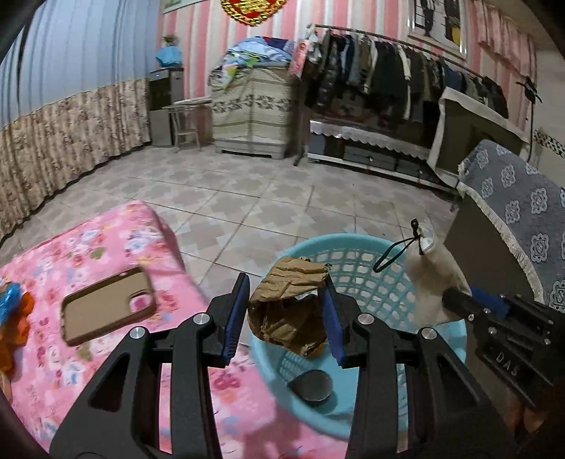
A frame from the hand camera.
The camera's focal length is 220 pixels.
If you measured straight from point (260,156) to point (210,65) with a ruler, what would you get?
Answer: It comes to 136.6 centimetres.
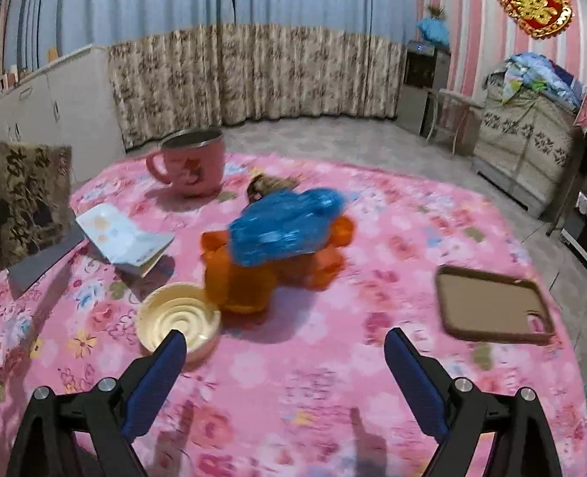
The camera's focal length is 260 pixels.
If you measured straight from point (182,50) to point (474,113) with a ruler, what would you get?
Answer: It comes to 253.7 centimetres.
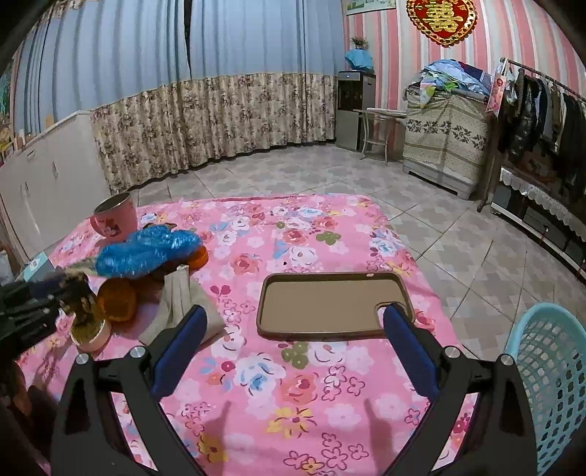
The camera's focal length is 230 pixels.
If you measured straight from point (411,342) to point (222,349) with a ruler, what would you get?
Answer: It comes to 15.8 centimetres.
